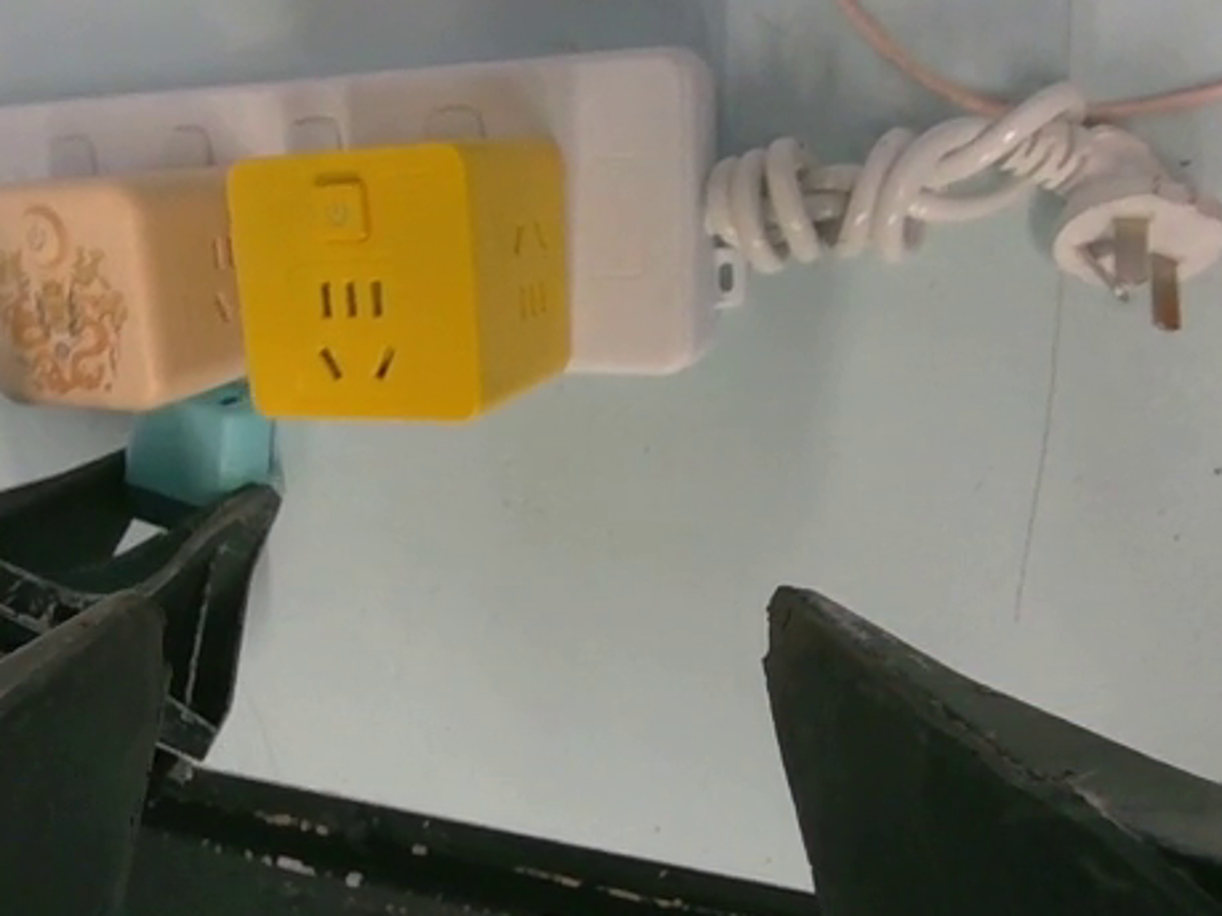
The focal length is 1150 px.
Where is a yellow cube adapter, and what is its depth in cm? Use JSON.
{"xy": [398, 240], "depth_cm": 24.3}
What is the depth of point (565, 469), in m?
0.339
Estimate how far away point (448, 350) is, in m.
0.245
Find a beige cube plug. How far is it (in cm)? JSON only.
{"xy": [102, 251], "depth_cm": 27.4}
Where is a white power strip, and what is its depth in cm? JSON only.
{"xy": [618, 105], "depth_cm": 27.5}
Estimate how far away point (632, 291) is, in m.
0.285
